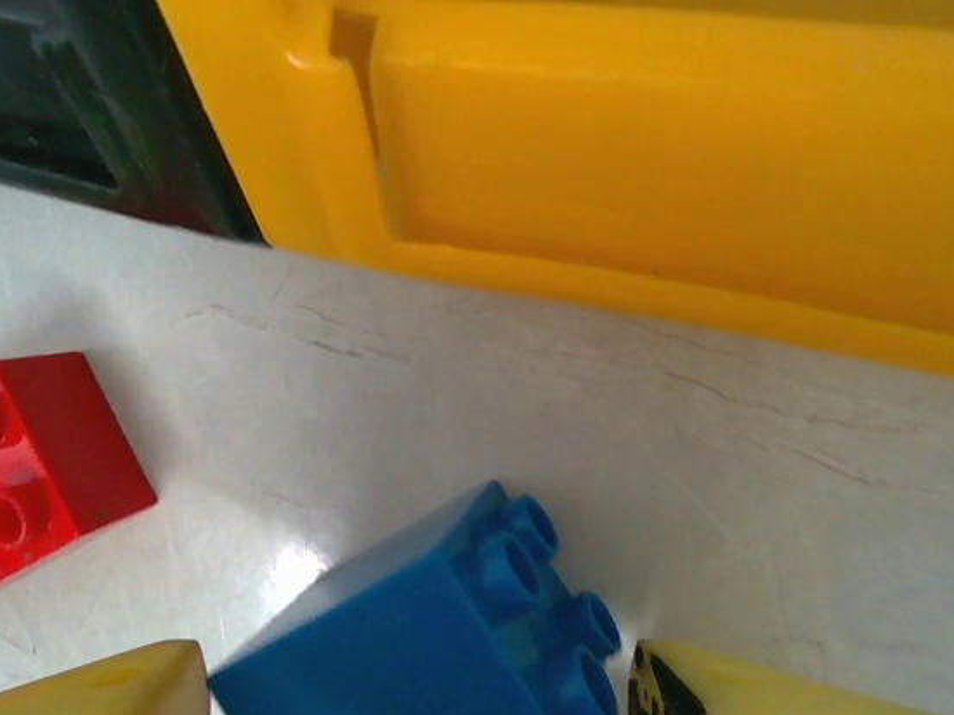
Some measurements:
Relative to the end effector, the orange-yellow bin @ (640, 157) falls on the right.
